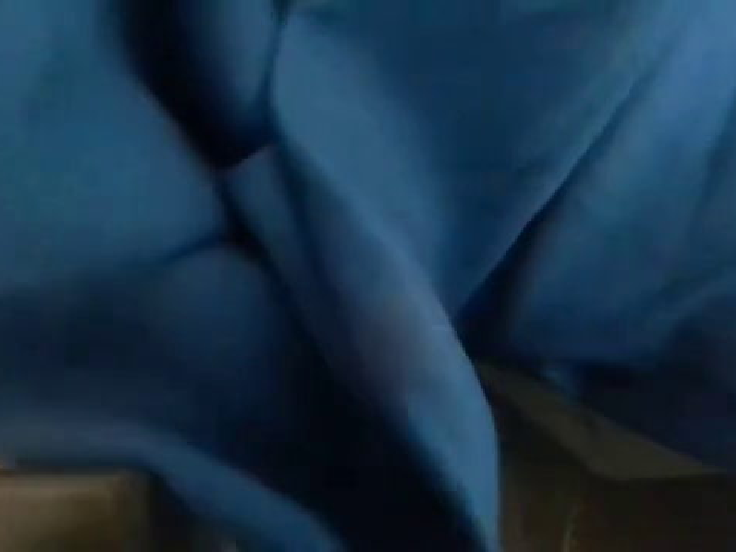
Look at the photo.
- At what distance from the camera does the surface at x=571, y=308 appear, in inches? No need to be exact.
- 4in.
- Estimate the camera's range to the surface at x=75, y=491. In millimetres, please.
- 33mm.
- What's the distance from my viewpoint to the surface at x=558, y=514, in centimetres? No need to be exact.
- 7cm.
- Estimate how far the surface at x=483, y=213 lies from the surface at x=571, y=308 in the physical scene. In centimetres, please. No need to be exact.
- 3cm.
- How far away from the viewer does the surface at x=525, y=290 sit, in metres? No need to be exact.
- 0.11m.
